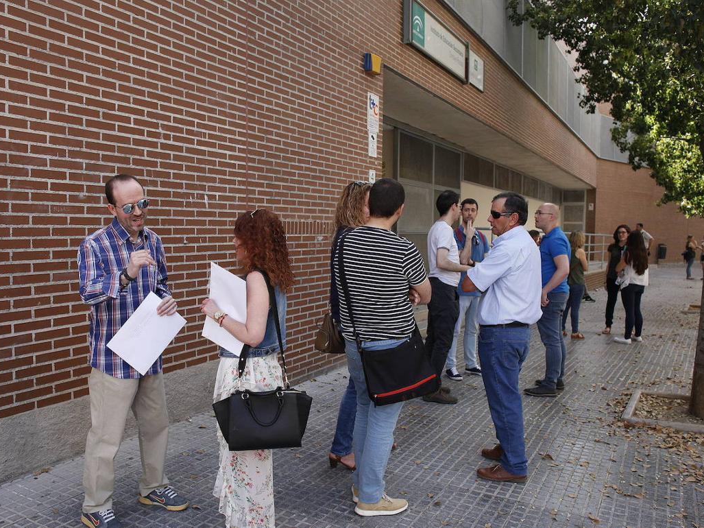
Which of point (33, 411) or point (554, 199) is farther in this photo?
point (554, 199)

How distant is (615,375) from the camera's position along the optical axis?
7296mm

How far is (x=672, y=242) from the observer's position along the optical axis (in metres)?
35.2

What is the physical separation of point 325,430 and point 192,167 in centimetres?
249

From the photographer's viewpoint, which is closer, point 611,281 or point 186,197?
point 186,197

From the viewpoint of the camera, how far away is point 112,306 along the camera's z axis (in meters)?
3.23

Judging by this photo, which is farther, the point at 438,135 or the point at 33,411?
the point at 438,135

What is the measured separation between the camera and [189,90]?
506 cm

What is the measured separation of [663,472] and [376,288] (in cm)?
269

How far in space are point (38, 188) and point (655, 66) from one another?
9.77 m

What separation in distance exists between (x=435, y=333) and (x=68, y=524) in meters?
3.41

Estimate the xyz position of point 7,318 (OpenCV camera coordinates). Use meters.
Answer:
(-2.15, 0.34, 3.74)

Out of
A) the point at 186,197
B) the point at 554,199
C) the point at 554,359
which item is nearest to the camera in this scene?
the point at 186,197

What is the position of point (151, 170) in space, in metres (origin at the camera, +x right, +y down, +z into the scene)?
(-1.59, -0.74, 4.72)

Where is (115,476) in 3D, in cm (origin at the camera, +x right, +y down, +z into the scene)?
(-157, 141, 396)

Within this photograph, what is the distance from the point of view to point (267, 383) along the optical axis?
10.2ft

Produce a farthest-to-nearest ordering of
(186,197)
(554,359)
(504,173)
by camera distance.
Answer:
(504,173), (554,359), (186,197)

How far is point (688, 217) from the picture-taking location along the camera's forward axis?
20493mm

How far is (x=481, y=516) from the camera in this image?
140 inches

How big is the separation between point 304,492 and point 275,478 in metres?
0.28

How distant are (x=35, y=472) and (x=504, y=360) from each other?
3.19m

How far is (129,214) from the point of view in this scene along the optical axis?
126 inches

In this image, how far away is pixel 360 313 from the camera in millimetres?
3257
